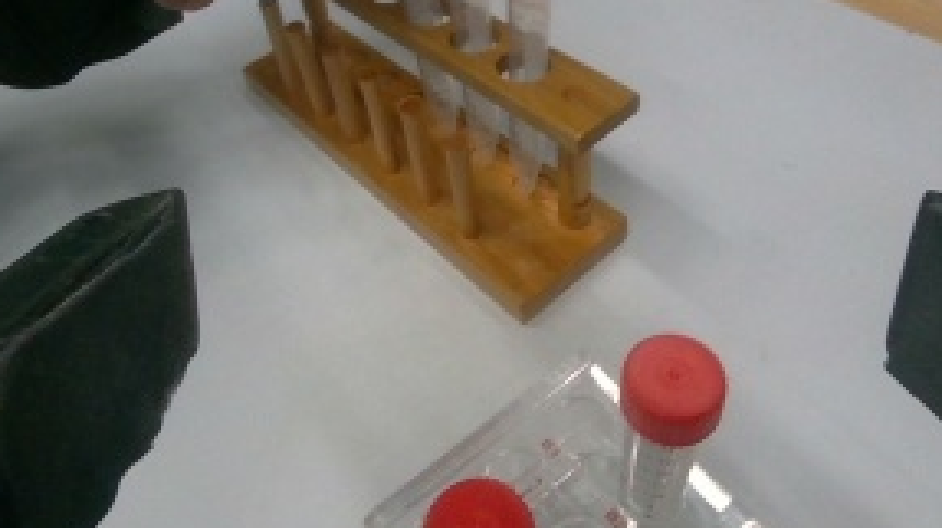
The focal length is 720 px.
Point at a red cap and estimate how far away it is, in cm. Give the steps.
Pixel: (674, 372)
Edge pixels: (672, 336), (672, 444)
Size in the image = 444 - 336 = 108 px
Physical size ≈ 2.1 cm
Depth = focal length * physical size / size in the image = 720 * 2.1 / 108 = 14.0 cm
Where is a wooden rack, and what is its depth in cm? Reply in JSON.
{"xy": [520, 237], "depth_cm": 31.8}
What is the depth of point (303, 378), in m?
0.293
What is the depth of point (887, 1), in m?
0.481
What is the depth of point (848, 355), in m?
0.280
